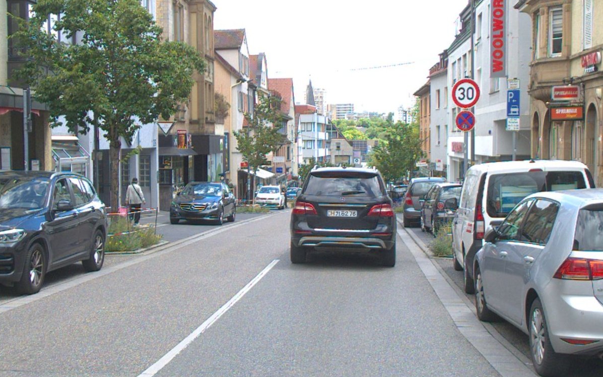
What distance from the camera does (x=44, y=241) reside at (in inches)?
461

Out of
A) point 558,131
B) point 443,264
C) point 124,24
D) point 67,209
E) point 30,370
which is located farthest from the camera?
point 558,131

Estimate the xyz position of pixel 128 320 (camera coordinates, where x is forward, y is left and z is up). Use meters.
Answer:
(9.00, 1.93, -1.40)

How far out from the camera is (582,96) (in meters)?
24.5

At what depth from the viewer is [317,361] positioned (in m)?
7.00

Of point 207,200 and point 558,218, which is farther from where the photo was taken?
point 207,200

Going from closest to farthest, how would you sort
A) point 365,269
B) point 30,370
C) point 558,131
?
point 30,370 → point 365,269 → point 558,131

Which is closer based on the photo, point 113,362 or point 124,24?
point 113,362

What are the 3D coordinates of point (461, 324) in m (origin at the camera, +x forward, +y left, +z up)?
(9.08, -1.76, -1.42)

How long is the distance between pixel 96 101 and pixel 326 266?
21.5 feet

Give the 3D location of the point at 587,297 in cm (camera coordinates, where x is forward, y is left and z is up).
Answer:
(628, -215, -78)

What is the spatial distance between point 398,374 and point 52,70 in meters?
14.6

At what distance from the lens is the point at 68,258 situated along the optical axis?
12.6 meters

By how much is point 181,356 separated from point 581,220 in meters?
3.52

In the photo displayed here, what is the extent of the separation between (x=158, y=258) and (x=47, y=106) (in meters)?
7.17

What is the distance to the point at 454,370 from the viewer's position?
22.5 feet

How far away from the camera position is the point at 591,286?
6.03 metres

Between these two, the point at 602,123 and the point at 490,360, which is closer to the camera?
the point at 490,360

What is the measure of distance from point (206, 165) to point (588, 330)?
137 ft

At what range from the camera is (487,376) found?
6579 millimetres

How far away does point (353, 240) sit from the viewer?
1383 cm

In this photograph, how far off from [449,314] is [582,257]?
11.6 feet

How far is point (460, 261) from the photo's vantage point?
1455 centimetres
